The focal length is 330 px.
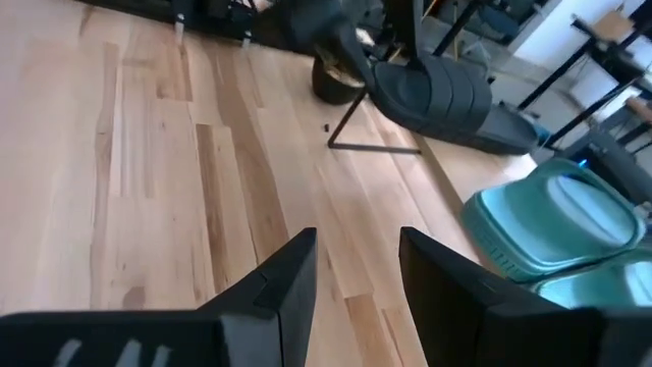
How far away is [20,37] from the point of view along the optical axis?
378mm

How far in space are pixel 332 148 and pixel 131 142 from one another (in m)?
0.264

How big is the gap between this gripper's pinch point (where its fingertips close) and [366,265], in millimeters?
302

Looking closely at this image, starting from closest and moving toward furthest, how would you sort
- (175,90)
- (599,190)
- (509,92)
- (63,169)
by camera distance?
(63,169), (599,190), (175,90), (509,92)

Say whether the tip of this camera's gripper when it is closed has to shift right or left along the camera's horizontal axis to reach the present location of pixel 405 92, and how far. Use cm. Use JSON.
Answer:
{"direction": "right", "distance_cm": 6.7}

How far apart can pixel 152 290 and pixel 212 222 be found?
8.6cm

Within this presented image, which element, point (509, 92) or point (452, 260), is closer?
point (452, 260)

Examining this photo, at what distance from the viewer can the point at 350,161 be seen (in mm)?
506

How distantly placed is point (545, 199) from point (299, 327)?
1.047 ft

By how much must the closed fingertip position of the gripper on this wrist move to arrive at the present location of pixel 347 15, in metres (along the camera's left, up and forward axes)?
(0.000, 0.143, 0.134)

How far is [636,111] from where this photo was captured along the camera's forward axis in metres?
2.448

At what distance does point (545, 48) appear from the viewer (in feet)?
13.498

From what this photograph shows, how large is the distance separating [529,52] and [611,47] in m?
1.935

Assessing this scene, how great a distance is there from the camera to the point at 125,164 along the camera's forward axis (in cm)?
34.1

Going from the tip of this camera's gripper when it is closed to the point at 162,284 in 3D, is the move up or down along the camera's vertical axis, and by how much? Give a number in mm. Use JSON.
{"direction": "down", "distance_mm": 70}

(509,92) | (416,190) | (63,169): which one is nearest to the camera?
(63,169)

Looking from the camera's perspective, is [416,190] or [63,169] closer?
[63,169]

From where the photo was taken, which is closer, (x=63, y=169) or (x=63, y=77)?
(x=63, y=169)

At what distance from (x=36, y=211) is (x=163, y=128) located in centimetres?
15.2

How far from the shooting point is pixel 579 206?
1.078 feet

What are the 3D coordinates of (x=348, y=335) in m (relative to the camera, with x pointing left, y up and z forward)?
(-0.016, -0.155, 0.336)

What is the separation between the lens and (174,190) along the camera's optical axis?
348 mm

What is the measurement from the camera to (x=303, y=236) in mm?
95

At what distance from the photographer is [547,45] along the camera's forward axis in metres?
4.075

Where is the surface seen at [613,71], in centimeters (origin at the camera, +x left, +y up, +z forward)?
(-212.4, 85.0, 247.6)

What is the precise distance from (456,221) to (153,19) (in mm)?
572

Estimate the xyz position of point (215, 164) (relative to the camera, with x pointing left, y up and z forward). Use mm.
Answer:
(140, 23, 392)
